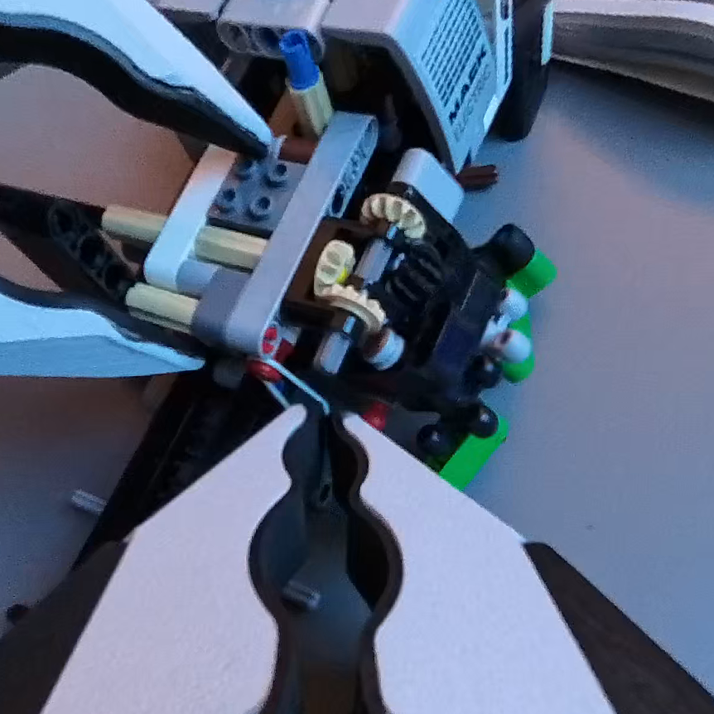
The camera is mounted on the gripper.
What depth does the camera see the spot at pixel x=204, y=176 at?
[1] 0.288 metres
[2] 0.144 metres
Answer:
[2] 0.144 metres
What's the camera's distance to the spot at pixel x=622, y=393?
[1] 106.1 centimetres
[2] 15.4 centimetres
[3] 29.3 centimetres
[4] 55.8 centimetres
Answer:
[2] 15.4 centimetres
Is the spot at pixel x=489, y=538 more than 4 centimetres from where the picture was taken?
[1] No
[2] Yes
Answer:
[2] Yes
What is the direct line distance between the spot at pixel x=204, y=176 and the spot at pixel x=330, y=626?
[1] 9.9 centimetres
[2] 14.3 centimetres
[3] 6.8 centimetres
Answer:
[1] 9.9 centimetres
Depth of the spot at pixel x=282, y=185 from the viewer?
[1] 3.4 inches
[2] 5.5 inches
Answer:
[2] 5.5 inches
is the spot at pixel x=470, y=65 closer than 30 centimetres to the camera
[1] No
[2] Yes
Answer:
[2] Yes
